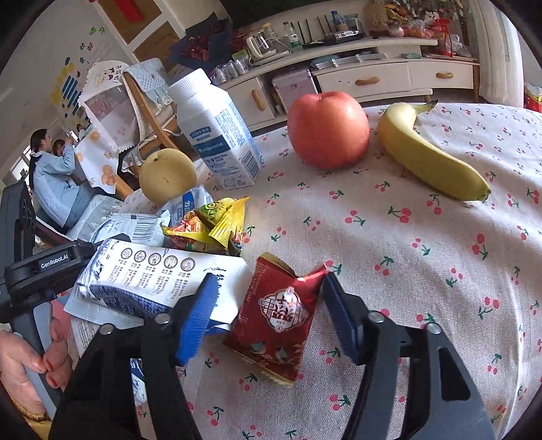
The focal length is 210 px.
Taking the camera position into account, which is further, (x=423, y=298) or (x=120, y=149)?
(x=120, y=149)

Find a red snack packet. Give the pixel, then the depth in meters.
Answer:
(278, 321), 0.106 meters

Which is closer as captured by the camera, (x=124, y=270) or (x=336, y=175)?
(x=124, y=270)

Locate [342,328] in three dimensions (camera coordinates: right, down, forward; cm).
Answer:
(3.1, 4.6, 8.0)

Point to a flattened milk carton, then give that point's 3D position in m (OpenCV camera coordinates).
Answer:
(148, 281), at (-0.081, 0.037, 0.116)

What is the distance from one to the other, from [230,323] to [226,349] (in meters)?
0.03

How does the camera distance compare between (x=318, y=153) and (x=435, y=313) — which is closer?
(x=435, y=313)

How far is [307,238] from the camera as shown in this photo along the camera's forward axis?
0.506 feet

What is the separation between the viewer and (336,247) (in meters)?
0.14

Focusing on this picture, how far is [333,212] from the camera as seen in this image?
15.7 cm

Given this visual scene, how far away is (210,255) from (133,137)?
138.8 centimetres

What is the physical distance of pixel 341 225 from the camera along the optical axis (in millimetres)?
147

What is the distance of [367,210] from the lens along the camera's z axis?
5.73 inches

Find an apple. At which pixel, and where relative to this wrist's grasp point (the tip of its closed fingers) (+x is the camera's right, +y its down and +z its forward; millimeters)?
(328,128), offset (44, -113, 22)

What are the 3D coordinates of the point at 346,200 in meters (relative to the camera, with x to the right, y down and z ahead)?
(0.059, -0.019, 0.160)

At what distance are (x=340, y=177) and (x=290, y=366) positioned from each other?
154 mm

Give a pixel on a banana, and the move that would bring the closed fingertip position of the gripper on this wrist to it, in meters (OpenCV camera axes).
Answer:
(426,156), offset (0.115, -0.088, -0.011)

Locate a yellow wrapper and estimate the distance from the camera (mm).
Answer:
(210,223), 151 mm

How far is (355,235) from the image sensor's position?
5.43 inches

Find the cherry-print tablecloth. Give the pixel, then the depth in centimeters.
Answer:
[423, 270], 10.1 centimeters

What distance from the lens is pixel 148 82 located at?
2.819ft

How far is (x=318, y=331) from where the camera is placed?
11.1 centimetres

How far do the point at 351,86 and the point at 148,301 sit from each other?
1.25 meters
